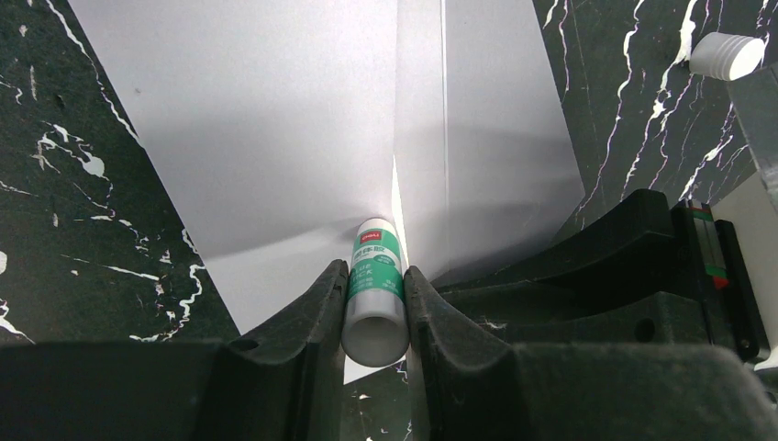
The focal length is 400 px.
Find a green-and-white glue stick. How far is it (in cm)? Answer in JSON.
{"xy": [377, 262], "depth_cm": 13.5}
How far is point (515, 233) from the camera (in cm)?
22.3
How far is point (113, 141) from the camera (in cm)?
12.4
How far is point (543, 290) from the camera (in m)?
0.178
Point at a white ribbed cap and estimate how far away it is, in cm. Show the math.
Position in the image: (725, 55)
Opposite edges: (722, 80), (730, 34)
Span in the image = √((730 - 722)² + (80 - 34)²) = 47 px
Physical span ≈ 2.1 cm
Depth = focal length × physical span / span in the image = 400 × 2.1 / 47 = 17.9 cm
